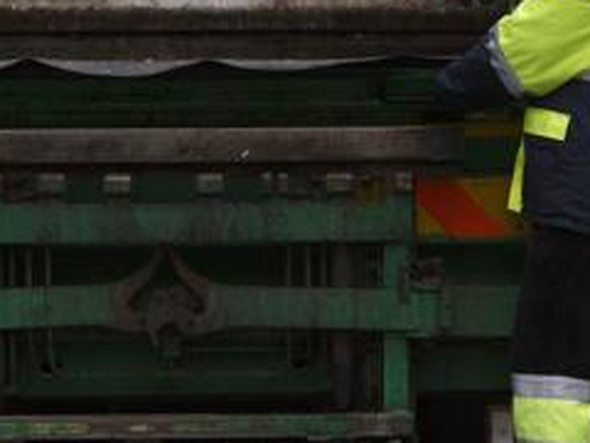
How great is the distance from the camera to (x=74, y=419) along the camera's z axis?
511cm

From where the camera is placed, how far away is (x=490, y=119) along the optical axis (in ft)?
17.5

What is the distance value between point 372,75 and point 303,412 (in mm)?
759

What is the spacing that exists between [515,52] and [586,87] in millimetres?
187

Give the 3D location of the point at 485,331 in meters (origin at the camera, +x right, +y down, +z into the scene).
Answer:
(0.41, 0.23, 5.19)

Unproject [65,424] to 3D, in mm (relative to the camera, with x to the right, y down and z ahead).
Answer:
(-487, 430, 5094)

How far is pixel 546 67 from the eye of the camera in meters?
4.98

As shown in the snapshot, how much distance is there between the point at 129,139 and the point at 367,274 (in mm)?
611

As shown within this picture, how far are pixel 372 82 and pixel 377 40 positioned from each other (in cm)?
50

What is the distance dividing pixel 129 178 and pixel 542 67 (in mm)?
900

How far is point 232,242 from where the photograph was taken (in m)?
5.13

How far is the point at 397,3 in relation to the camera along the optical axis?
5818 mm

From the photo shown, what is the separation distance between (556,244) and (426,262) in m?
0.30

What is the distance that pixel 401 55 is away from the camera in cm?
542

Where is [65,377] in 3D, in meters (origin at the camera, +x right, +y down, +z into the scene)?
(-0.51, 0.34, 5.30)

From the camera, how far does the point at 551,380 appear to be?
510cm

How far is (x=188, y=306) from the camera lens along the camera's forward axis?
515 cm

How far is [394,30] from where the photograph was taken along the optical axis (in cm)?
582
